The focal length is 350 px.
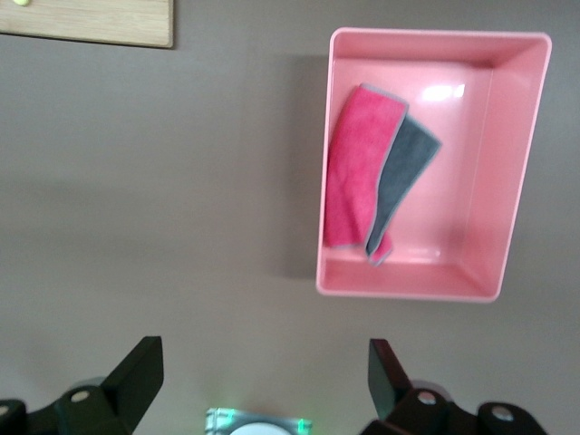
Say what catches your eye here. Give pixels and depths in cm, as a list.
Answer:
- bin (512, 181): 42.9 cm

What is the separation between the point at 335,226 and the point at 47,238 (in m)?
0.468

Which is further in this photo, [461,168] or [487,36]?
[461,168]

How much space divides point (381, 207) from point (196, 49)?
0.346 m

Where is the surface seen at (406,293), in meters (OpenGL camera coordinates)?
(0.152, -0.099, -0.467)

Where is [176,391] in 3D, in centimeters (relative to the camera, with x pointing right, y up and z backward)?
(-21.3, -31.8, -63.9)

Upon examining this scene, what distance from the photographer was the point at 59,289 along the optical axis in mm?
593

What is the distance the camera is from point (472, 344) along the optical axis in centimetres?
58.2

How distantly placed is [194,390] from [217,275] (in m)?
0.235

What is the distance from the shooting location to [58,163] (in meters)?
0.534

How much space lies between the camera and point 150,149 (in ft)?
1.715

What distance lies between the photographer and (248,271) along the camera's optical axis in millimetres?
569

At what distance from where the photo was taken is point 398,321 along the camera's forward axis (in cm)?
57.9

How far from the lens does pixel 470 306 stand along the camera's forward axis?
565mm

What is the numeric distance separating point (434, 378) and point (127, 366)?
0.612 m

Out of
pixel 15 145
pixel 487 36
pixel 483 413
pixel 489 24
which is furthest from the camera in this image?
pixel 15 145

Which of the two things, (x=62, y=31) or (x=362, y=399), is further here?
(x=362, y=399)

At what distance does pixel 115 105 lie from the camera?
0.508 m
